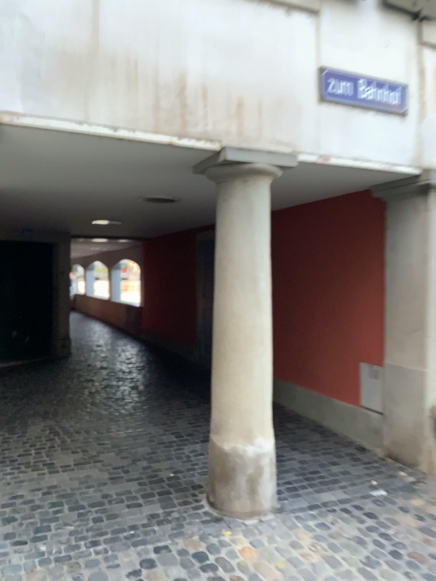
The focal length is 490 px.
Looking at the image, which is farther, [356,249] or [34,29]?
[356,249]

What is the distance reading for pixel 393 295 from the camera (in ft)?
13.0

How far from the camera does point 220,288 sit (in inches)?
119

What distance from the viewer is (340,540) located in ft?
9.03

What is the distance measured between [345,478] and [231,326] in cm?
152

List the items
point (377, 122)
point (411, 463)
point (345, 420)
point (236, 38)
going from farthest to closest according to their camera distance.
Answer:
point (345, 420), point (411, 463), point (377, 122), point (236, 38)

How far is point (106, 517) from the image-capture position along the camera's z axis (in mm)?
2918

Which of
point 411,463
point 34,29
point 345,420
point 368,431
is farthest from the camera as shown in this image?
point 345,420

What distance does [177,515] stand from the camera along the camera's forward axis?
2.96 metres

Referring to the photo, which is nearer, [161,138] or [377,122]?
[161,138]

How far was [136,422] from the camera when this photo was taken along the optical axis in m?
4.64

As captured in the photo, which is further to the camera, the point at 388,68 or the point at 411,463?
the point at 411,463

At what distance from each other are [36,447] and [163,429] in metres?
1.10

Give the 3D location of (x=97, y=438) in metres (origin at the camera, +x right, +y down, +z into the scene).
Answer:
(-1.02, 1.32, 4.20)

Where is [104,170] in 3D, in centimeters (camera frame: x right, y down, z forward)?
(-76, -77, 332)

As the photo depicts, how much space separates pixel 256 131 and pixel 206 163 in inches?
13.8

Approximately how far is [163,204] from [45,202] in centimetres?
110

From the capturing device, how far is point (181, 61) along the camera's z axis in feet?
8.95

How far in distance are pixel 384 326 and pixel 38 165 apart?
9.64 ft

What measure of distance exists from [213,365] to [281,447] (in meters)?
1.53

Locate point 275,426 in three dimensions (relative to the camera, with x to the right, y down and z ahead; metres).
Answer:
(0.56, 1.38, 4.73)

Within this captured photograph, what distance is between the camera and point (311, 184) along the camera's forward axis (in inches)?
155

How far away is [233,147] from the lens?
9.27 ft
